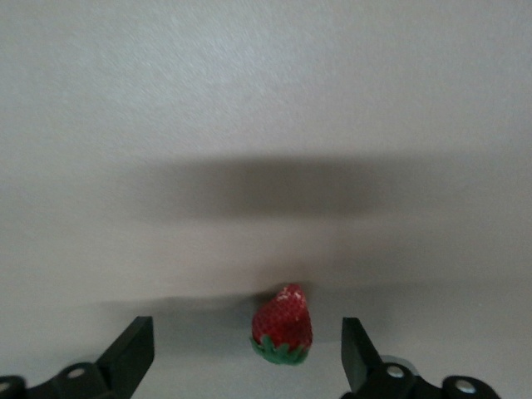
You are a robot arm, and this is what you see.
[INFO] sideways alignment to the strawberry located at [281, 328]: 16mm right
